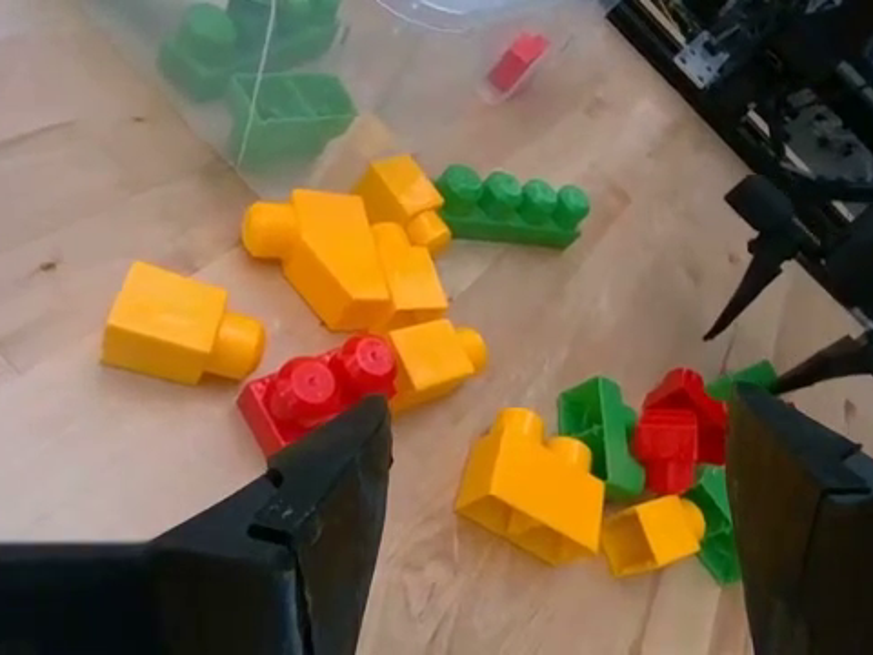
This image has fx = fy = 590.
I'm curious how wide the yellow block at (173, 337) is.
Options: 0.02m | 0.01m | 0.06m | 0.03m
0.06m

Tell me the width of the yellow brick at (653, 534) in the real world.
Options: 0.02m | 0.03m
0.03m

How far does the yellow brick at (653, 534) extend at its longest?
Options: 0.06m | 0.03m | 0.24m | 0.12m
0.06m

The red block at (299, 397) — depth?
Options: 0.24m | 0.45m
0.24m

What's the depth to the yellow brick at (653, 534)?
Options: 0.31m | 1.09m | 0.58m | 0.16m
0.31m

